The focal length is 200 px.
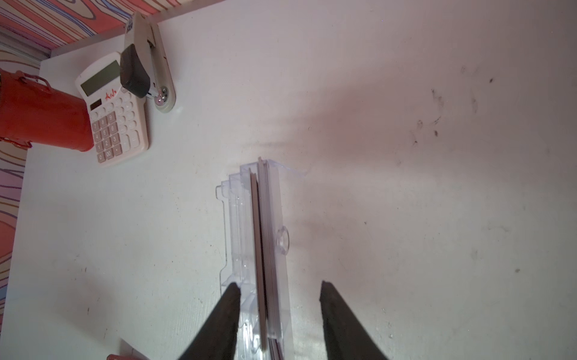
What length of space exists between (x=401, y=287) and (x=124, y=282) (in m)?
0.381

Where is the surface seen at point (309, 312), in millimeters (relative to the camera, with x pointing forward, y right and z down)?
(206, 34, 128)

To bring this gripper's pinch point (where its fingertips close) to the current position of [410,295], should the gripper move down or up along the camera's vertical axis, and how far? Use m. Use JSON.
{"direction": "down", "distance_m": 0.044}

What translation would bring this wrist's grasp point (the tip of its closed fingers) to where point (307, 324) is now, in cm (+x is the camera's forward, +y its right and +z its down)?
(11.2, 3.3, 8.8)

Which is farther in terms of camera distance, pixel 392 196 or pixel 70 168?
pixel 70 168

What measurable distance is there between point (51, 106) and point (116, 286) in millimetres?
287

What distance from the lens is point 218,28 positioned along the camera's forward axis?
288 millimetres

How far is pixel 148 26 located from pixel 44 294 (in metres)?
0.527

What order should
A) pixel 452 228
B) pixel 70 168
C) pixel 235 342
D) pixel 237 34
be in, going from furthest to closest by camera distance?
pixel 70 168
pixel 237 34
pixel 452 228
pixel 235 342

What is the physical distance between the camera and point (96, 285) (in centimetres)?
34.4

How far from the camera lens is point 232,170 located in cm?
25.7

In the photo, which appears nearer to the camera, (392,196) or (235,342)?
(235,342)

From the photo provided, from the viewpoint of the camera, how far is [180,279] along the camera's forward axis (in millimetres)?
274

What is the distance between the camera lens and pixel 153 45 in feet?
1.051

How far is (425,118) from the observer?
0.182 m

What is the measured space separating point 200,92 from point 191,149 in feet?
0.259

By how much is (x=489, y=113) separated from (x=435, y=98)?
4.0cm

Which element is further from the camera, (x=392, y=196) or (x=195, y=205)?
(x=195, y=205)

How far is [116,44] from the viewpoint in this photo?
38.4cm

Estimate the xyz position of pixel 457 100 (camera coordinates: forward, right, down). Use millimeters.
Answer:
(175, 157, -64)

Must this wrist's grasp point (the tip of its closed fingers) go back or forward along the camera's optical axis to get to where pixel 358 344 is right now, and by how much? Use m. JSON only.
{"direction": "back", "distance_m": 0.035}

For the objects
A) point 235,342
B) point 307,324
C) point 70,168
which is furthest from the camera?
point 70,168

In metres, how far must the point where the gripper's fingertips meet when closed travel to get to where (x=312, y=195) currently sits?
0.132

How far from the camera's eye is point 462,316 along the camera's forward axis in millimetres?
161

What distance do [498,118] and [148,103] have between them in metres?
0.427

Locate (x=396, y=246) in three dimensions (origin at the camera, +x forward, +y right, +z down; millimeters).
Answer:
(183, 108, 57)

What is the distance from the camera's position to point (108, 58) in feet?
1.013
